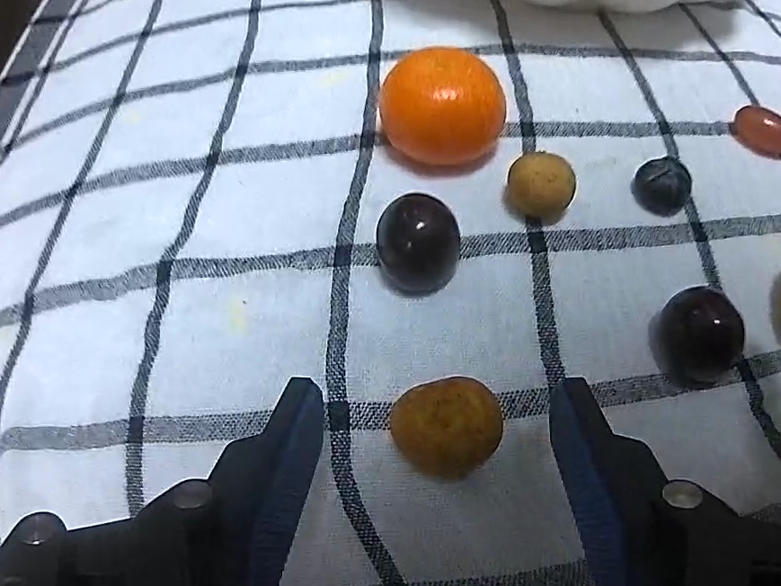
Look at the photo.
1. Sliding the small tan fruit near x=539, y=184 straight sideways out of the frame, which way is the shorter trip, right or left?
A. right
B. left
A.
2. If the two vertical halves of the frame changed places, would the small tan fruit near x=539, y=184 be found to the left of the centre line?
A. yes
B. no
A.
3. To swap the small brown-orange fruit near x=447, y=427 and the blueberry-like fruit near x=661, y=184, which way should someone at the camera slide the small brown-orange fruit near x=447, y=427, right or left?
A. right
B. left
A.
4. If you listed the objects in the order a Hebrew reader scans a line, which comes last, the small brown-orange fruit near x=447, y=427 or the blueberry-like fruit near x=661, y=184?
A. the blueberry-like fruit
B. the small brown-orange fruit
B.
